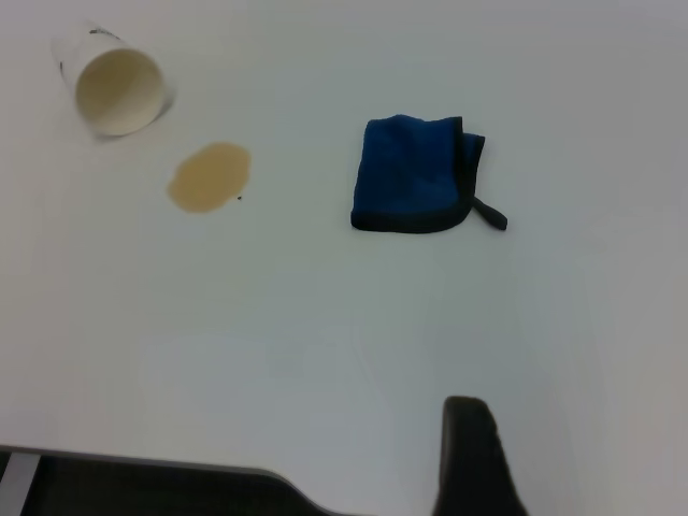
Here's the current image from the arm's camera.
**what is distance between the cup at (113, 81) and the rag at (414, 173)
Report lengths in inches.**
12.0

**will need to grip the stain, how wide is it
Report lengths in inches.**
3.4

**Where along the depth axis is the stain, counting from the camera? Report lengths in inches.**
24.5

